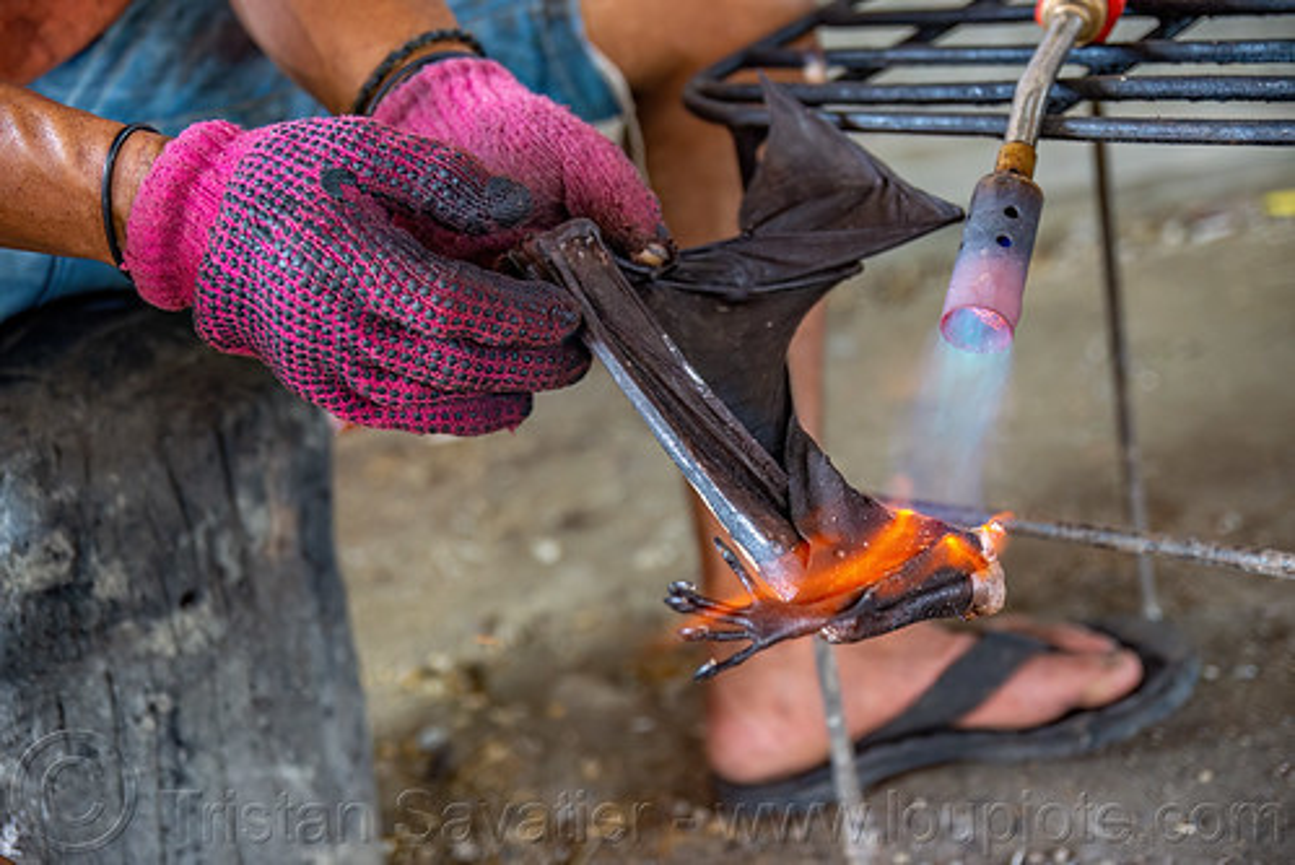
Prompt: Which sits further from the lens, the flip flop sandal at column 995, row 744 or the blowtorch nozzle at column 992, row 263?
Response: Probably the flip flop sandal.

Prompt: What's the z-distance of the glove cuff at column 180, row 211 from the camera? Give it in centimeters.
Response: Estimated at 77.9 centimeters.

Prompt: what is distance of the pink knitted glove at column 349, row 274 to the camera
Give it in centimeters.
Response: About 74.1 centimeters.

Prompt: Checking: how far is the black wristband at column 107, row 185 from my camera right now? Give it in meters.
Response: That's 0.793 meters.

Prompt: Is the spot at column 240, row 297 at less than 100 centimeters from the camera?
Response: Yes.

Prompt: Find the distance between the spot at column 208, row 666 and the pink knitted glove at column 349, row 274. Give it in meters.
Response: Straight line: 0.332 meters.

